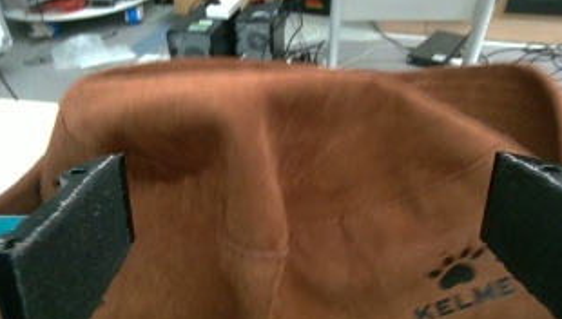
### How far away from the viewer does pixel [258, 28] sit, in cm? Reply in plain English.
Looking through the camera, pixel [258, 28] is about 152.4 centimetres away.

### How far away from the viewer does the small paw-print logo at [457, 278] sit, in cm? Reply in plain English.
Looking through the camera, the small paw-print logo at [457, 278] is about 13.7 centimetres away.

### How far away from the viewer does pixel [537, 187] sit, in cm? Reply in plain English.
Looking through the camera, pixel [537, 187] is about 8.4 centimetres away.

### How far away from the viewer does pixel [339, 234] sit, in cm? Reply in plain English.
Looking through the camera, pixel [339, 234] is about 13.7 centimetres away.

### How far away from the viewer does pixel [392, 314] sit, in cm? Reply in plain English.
Looking through the camera, pixel [392, 314] is about 13.8 centimetres away.

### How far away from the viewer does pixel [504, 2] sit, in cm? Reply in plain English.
Looking through the camera, pixel [504, 2] is about 221.4 centimetres away.

